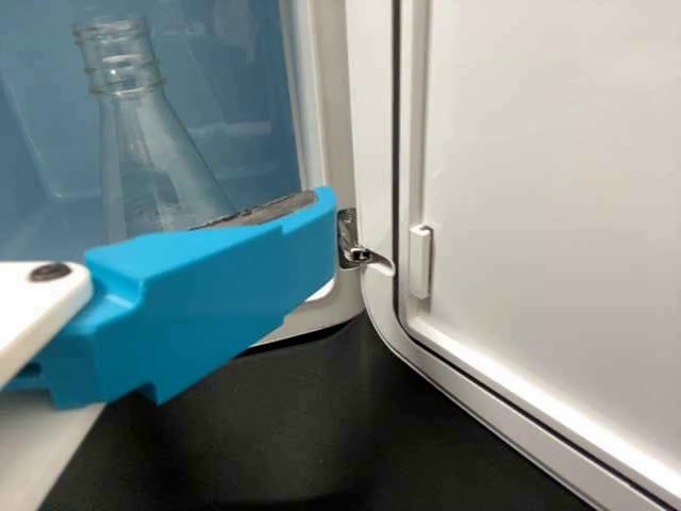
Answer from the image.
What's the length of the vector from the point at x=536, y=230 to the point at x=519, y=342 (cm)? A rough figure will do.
5 centimeters.
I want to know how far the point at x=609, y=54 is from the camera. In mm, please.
123 millimeters.
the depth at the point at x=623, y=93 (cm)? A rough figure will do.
12 centimeters.
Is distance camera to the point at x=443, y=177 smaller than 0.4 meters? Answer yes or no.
Yes.
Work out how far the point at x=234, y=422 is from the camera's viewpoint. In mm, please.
224 millimeters.
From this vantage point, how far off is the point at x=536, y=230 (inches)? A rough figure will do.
6 inches.
